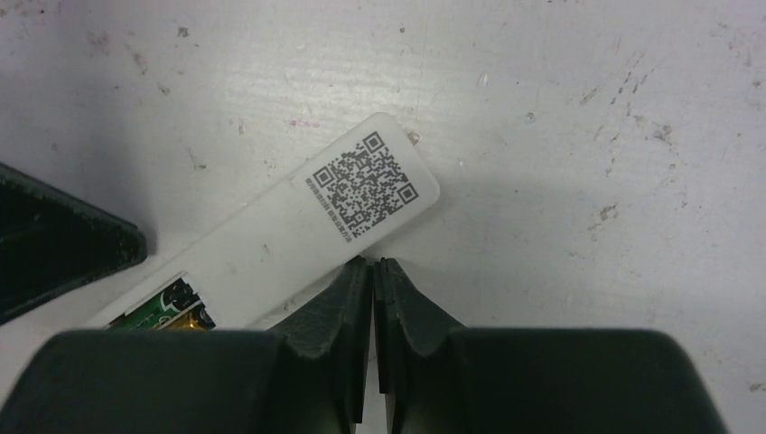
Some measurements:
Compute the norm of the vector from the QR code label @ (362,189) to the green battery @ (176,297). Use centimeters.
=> ~7.5 cm
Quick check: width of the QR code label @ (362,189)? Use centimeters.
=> ~2.8 cm
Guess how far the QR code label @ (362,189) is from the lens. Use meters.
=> ~0.128 m
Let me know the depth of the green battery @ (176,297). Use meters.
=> ~0.136 m
